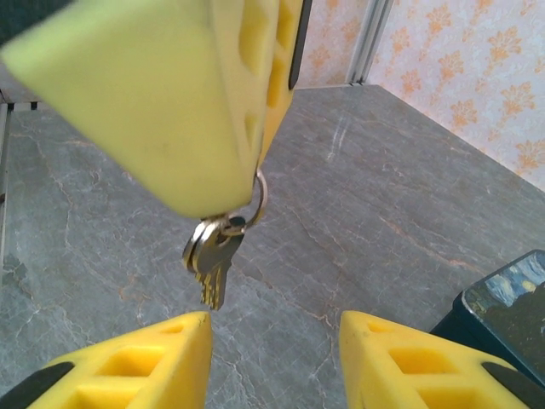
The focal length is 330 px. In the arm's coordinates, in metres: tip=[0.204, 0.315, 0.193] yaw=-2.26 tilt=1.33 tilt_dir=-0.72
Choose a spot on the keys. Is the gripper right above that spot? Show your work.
Keys: at (210, 256)
Going straight down, the gripper lands: below the image
Error right in the image ≈ -0.018 m
Error up in the image ≈ -0.005 m, ignoring height (the point only appears above the landing spot because of the viewpoint)
Image right, in the arm's axes = (cos(yaw), sin(yaw)) = (cos(-2.26), sin(-2.26)) = (-0.636, -0.772)
Image up, in the arm's axes = (-sin(yaw), cos(yaw)) = (0.772, -0.636)
Move = error right · image right + error up · image up = -0.018 · (-0.636, -0.772) + (-0.005) · (0.772, -0.636) = (0.008, 0.017) m
Goal = tip + move = (0.204, 0.315) + (0.008, 0.017) = (0.212, 0.332) m
Distance to move = √(0.008² + 0.017²) = 0.019 m
Lined up (within 0.02 m)? 0.019 < 0.02, so yes
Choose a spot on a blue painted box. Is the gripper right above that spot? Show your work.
Blue painted box: at (512, 298)
Going straight down, the gripper lands: below the image
Error right in the image ≈ 0.198 m
Error up in the image ≈ 0.097 m
Image right, in the arm's axes = (cos(yaw), sin(yaw)) = (cos(-2.26), sin(-2.26)) = (-0.636, -0.772)
Image up, in the arm's axes = (-sin(yaw), cos(yaw)) = (0.772, -0.636)
Move = error right · image right + error up · image up = 0.198 · (-0.636, -0.772) + 0.097 · (0.772, -0.636) = (-0.051, -0.215) m
Goal = tip + move = (0.204, 0.315) + (-0.051, -0.215) = (0.153, 0.100) m
Distance to move = √((-0.051)² + (-0.215)²) = 0.221 m
Lined up (within 0.02 m)? 0.221 ≥ 0.02, so no
